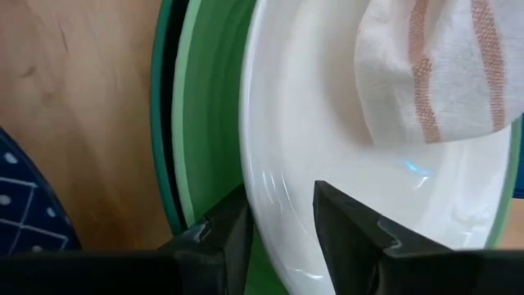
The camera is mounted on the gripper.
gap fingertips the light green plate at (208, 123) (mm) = 45
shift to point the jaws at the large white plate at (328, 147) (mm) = 21 to the right; 12 up
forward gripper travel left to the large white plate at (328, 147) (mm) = 22
